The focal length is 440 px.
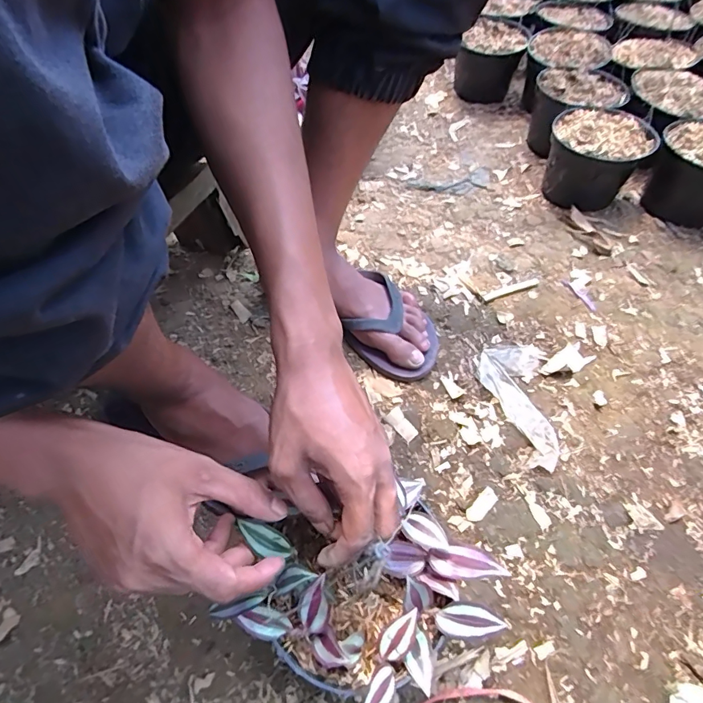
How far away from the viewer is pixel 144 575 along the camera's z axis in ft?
0.841

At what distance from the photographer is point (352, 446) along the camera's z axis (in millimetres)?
284

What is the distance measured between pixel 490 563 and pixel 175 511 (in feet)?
0.746

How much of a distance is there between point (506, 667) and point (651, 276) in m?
0.555

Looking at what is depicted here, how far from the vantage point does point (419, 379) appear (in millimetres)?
555

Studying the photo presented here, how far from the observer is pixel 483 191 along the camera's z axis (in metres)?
0.755

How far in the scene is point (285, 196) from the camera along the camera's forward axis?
1.006 feet

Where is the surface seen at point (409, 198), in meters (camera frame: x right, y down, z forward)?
(0.099, -0.258, 0.743)

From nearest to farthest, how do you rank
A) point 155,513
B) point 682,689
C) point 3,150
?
point 3,150 < point 155,513 < point 682,689

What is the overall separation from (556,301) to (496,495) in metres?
0.302

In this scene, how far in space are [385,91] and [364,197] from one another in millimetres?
317

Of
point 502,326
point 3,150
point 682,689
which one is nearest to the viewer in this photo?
point 3,150

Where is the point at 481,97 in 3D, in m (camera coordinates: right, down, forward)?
(0.274, -0.537, 0.932)

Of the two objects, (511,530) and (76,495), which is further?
(511,530)

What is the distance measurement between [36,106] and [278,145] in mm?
220

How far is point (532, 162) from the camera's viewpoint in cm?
81.3

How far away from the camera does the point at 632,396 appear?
1.750 feet

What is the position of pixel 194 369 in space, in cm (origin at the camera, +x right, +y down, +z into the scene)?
(-15.2, 1.7, 42.6)

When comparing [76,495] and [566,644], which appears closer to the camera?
[76,495]

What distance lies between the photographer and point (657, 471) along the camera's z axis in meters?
0.480

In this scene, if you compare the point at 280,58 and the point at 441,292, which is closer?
the point at 280,58

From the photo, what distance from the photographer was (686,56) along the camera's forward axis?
812 mm

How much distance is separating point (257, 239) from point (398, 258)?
38.2 cm
